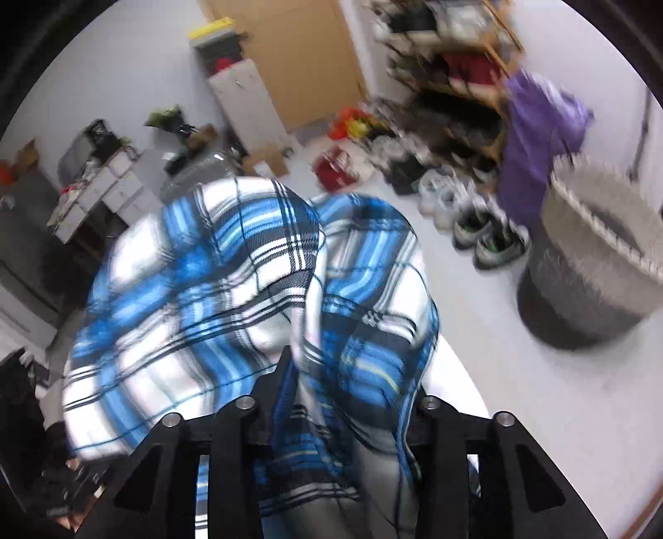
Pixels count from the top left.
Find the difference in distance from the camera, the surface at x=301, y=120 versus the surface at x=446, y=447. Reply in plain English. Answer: The surface at x=301, y=120 sits deeper in the scene than the surface at x=446, y=447, by 145.9 centimeters.
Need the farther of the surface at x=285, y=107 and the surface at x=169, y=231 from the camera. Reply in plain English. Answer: Of the surface at x=285, y=107 and the surface at x=169, y=231, the more distant from the viewpoint is the surface at x=285, y=107.
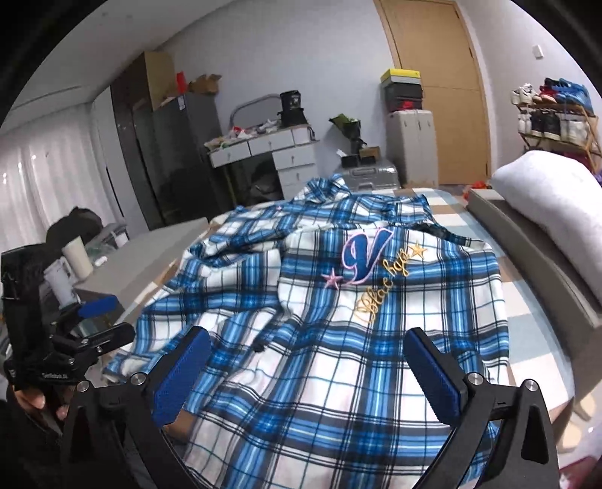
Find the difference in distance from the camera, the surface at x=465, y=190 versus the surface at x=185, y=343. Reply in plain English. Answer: The surface at x=465, y=190 sits deeper in the scene than the surface at x=185, y=343, by 159.9 centimeters.
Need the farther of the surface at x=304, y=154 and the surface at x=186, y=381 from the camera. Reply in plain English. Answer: Of the surface at x=304, y=154 and the surface at x=186, y=381, the more distant from the viewpoint is the surface at x=304, y=154.
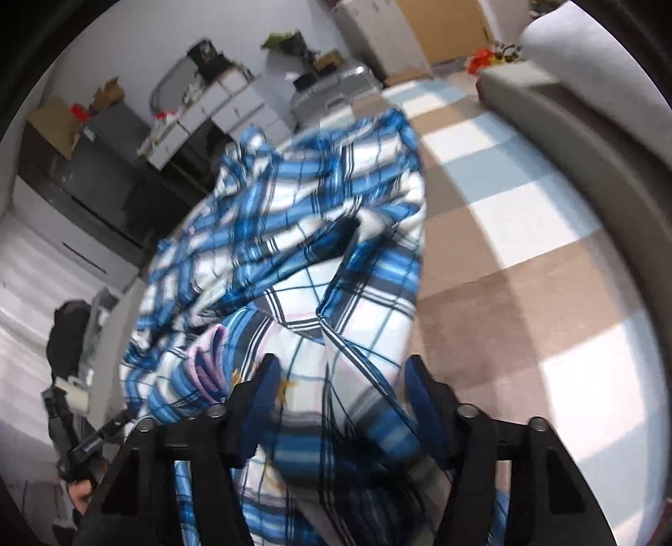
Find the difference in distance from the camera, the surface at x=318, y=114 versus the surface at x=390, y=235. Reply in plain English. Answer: The surface at x=318, y=114 sits deeper in the scene than the surface at x=390, y=235, by 95.3 centimeters.
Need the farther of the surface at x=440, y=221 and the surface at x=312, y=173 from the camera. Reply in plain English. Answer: Of the surface at x=440, y=221 and the surface at x=312, y=173, the more distant from the viewpoint is the surface at x=312, y=173.
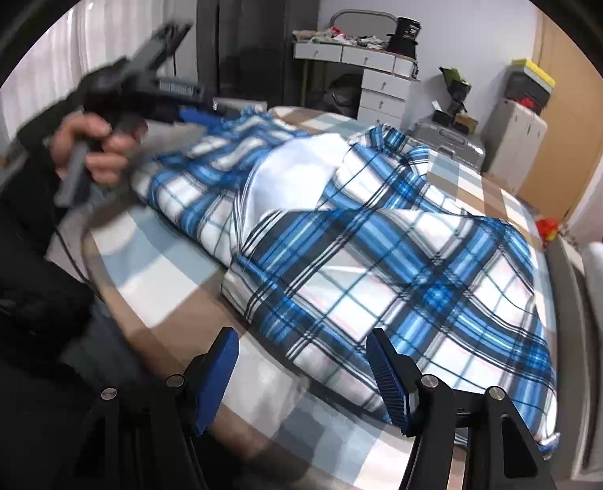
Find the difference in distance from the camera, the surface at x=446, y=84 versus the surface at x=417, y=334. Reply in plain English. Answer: The surface at x=446, y=84 sits deeper in the scene than the surface at x=417, y=334, by 109.3 centimeters.
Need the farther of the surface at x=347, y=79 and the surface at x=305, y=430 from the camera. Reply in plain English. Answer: Of the surface at x=347, y=79 and the surface at x=305, y=430, the more distant from the viewpoint is the surface at x=347, y=79.
